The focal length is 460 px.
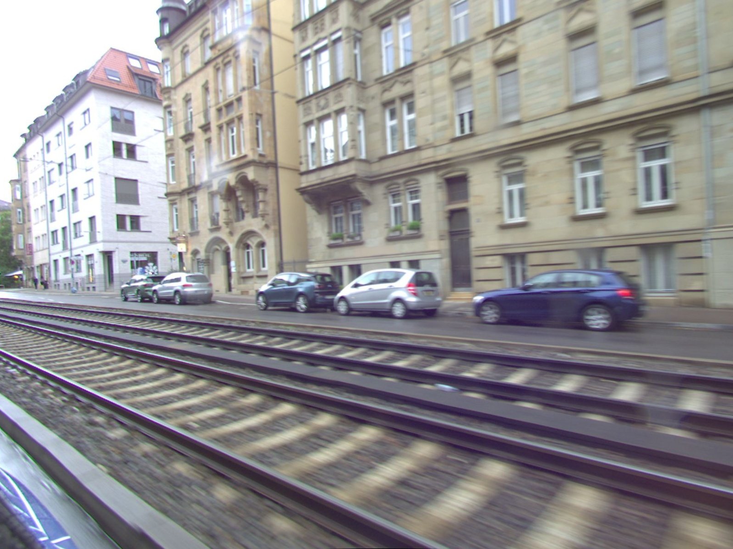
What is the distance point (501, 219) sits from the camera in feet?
55.0

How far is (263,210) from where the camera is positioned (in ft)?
86.7

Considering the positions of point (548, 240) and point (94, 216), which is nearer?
point (548, 240)

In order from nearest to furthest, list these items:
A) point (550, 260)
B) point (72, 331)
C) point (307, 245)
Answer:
point (72, 331) < point (550, 260) < point (307, 245)

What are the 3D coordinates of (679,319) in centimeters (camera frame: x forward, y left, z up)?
(1115, -786, -110)

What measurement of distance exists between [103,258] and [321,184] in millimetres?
34256

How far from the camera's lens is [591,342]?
27.4 ft

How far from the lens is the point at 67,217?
171 feet

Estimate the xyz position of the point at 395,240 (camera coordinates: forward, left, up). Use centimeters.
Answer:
(2008, -130, 144)

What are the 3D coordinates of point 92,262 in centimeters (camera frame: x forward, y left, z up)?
(4740, 2761, 121)

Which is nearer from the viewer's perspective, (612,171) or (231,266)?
(612,171)

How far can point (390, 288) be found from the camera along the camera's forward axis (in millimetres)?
14319

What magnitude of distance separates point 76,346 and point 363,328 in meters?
6.54

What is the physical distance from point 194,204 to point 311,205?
1403 cm

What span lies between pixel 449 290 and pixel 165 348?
475 inches

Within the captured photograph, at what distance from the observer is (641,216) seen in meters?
13.6

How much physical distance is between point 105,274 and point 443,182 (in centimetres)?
4005

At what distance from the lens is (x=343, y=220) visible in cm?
2235

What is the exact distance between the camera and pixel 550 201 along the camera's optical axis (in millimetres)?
15418

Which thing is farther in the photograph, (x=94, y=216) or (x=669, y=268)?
(x=94, y=216)

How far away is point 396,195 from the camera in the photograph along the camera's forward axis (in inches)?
808

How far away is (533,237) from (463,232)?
3058 millimetres

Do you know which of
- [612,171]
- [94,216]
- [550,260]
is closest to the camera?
[612,171]
